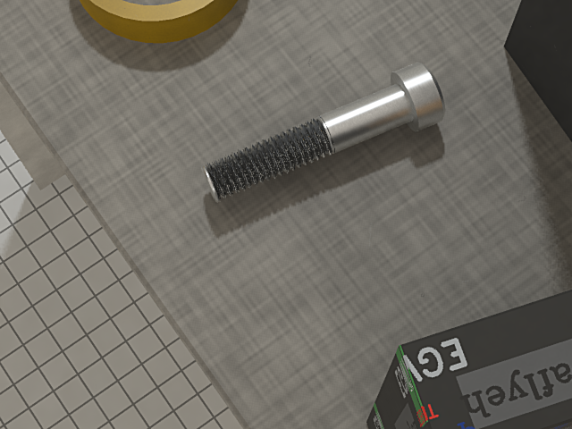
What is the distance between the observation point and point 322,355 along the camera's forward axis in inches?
20.60

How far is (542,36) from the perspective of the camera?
0.525 meters

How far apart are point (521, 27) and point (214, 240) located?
179mm

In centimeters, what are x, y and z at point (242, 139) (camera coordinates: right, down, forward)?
(-2.1, -3.7, 55.7)

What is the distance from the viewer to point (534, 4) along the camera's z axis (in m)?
0.516

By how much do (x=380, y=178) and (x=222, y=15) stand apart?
0.385 ft

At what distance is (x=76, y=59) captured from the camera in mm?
571

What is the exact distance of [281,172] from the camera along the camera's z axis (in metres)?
0.536

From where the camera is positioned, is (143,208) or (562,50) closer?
(562,50)

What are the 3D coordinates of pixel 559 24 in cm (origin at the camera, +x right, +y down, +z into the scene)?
(12.2, -8.5, 50.2)

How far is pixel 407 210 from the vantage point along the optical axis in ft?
1.787

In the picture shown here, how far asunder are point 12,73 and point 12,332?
3.075 ft

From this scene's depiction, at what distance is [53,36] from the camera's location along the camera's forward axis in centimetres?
57.5

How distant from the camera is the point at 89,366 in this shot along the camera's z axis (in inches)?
56.65

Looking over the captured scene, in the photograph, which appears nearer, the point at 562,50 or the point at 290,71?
the point at 562,50

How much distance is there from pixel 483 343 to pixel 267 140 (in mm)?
220

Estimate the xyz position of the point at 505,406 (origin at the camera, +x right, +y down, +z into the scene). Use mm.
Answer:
(66, 57, 338)

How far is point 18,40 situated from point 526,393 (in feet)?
1.135

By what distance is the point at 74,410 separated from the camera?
1.422 meters

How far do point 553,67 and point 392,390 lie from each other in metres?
0.211
